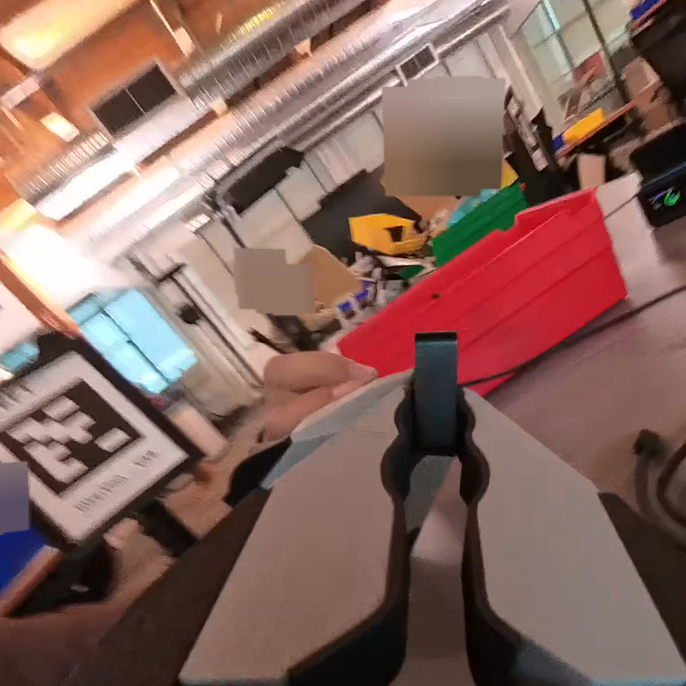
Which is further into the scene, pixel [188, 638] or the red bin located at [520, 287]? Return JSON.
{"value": "red bin located at [520, 287]"}
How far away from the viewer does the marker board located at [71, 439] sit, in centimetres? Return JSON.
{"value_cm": 89.2}
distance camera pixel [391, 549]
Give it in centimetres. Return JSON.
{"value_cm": 7.7}
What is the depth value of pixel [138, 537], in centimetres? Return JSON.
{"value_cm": 467.5}
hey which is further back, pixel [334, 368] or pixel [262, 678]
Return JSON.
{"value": "pixel [334, 368]"}
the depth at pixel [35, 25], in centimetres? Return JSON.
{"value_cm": 458.2}
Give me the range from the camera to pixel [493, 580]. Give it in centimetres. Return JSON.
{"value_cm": 6.8}
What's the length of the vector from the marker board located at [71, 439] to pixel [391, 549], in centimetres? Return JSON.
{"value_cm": 92.9}
